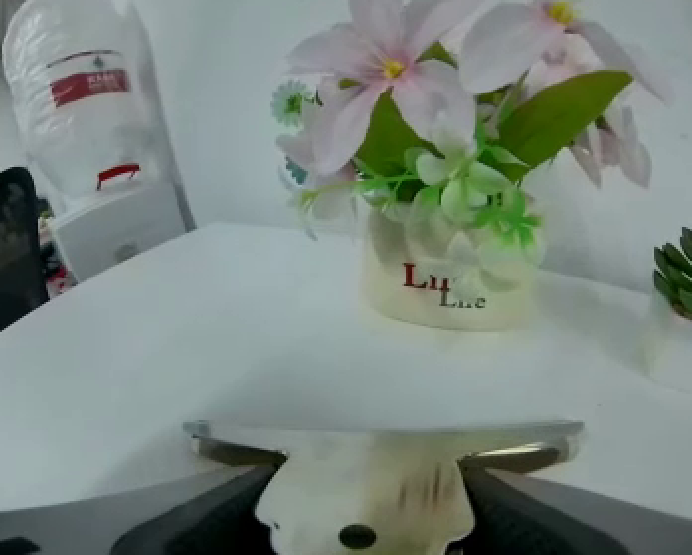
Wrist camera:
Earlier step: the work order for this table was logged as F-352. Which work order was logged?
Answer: The work order logged was F-352.
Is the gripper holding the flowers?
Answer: No, the gripper isn't holding them.
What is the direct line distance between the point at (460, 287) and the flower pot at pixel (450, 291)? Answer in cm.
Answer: 0.6
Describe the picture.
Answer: A gripper faces a white table with potted flowers on it, a succulent at the right edge and a large clear plastic-looking container with a red label in the left background.
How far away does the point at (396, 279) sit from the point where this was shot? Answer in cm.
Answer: 18.1
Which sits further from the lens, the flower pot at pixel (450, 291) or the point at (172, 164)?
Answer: point at (172, 164)
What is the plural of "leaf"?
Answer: The plural of "leaf" is "leaves".
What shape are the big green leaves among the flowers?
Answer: They are broad ovals with pointed tips.
